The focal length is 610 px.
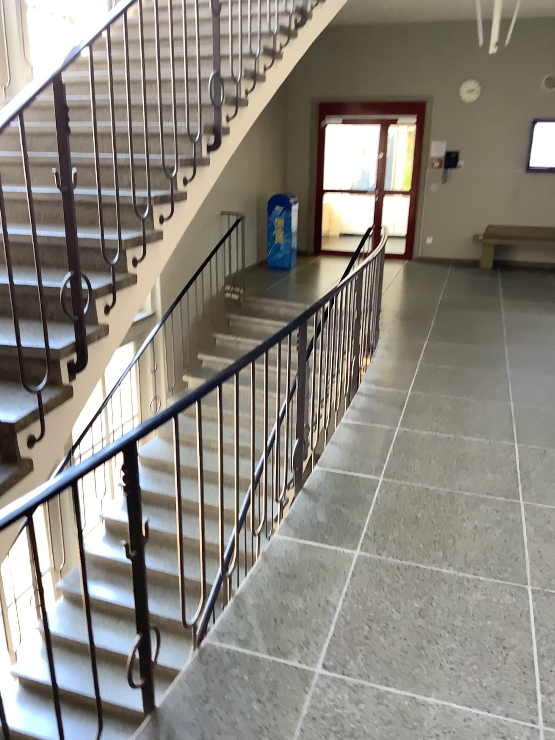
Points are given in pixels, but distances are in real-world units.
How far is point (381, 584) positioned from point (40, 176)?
2479 millimetres

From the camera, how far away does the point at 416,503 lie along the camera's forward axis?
3.02 m

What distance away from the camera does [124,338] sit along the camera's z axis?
8.93 feet

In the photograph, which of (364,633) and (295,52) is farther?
(295,52)

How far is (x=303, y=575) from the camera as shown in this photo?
2.49 m

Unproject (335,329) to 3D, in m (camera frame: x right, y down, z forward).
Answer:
(0.33, -0.18, 3.47)

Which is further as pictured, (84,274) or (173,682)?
(84,274)

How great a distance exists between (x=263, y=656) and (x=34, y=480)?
3.25ft

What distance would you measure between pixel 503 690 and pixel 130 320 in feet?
6.61

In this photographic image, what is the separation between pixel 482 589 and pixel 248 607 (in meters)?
0.92

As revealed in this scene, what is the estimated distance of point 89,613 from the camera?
1828mm

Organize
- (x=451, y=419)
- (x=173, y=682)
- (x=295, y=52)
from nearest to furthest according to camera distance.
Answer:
(x=173, y=682), (x=451, y=419), (x=295, y=52)

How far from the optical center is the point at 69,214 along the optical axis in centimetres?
208

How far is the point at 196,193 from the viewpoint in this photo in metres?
3.27

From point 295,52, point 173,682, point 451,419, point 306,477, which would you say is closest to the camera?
point 173,682

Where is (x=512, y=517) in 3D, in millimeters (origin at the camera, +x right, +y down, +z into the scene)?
(1105, 730, 2887)

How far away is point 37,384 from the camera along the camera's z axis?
206 cm

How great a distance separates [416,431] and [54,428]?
91.2 inches

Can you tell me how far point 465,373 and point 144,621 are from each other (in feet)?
12.0

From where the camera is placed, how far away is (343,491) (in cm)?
312

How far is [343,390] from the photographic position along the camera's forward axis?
3.75m

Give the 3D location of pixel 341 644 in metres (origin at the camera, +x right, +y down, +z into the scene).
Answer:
(0.22, 0.98, 2.13)
